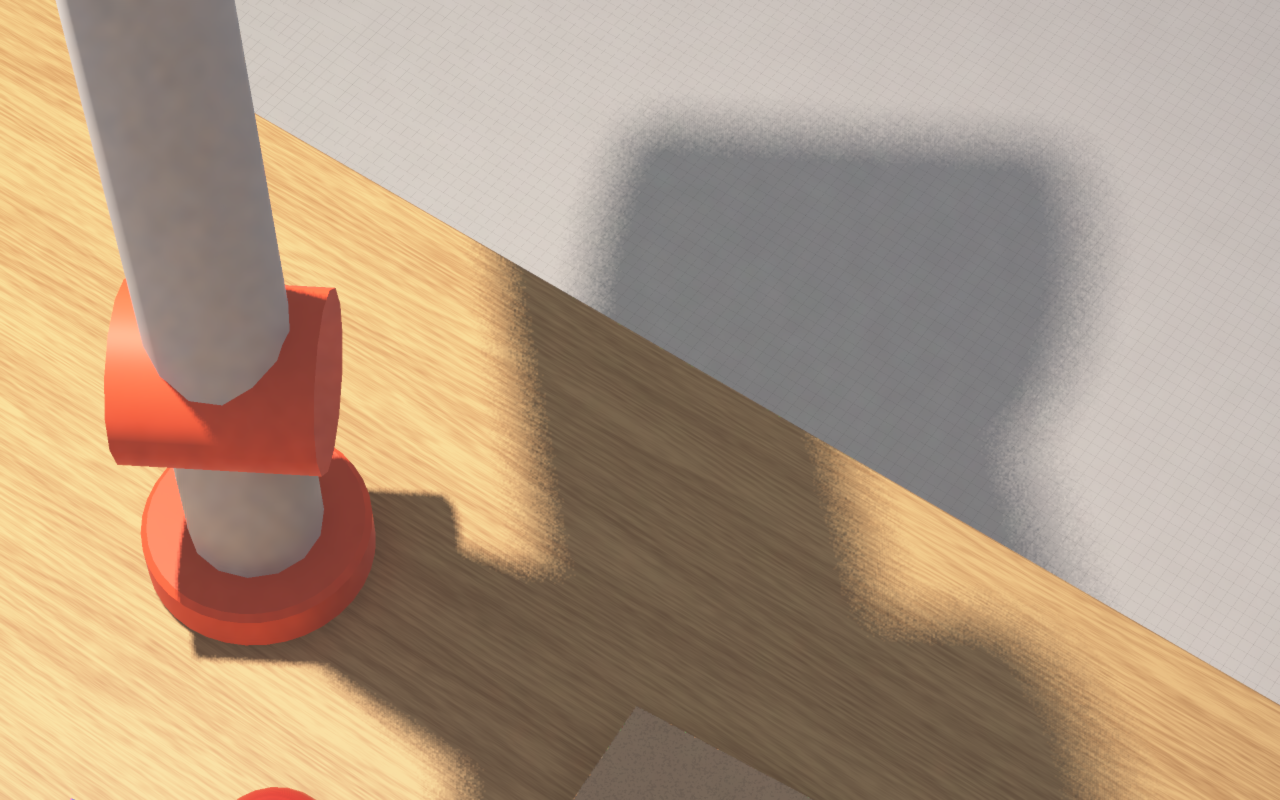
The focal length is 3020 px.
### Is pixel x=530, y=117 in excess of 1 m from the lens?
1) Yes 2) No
1) Yes

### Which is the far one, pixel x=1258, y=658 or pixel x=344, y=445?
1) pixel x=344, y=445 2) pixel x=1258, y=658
2) pixel x=1258, y=658

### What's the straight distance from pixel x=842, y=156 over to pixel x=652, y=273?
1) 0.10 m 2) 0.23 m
2) 0.23 m

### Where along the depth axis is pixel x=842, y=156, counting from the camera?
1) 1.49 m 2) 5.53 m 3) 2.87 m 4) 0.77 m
3) 2.87 m

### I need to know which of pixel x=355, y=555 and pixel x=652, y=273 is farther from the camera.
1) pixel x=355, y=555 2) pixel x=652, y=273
2) pixel x=652, y=273

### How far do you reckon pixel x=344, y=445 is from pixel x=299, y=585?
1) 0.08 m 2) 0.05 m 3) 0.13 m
3) 0.13 m

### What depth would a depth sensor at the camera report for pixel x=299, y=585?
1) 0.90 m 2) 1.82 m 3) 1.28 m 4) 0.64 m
2) 1.82 m

